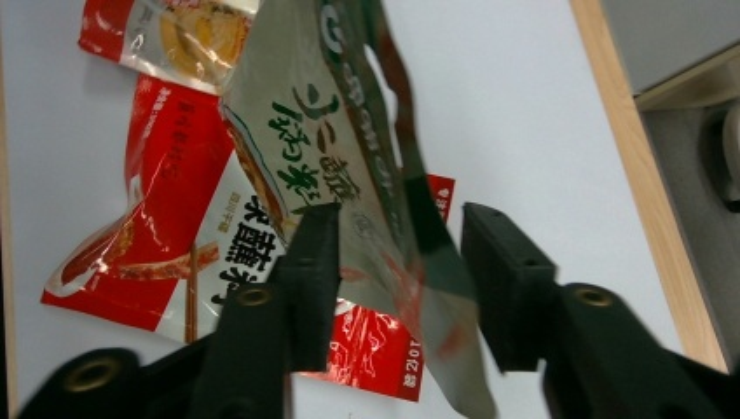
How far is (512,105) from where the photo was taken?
1.162 ft

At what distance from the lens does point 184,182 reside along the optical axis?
21.7 centimetres

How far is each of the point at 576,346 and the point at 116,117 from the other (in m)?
0.27

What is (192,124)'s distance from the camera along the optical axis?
229mm

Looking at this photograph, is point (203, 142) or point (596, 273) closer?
point (203, 142)

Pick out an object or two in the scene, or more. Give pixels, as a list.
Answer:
- foil (349, 175)

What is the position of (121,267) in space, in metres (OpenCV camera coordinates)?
(-0.130, 0.031, 0.197)

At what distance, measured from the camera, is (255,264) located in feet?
0.77

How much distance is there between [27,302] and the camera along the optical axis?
0.20 metres

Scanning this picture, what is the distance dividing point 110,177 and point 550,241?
335 millimetres

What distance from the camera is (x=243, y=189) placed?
0.24 metres

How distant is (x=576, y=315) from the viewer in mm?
63

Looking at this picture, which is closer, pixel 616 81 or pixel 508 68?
pixel 508 68

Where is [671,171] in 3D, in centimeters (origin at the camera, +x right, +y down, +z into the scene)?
(112.3, -13.7, 139.9)

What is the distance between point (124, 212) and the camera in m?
0.22

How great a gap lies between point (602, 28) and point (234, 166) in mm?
478

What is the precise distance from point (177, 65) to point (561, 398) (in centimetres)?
25.8
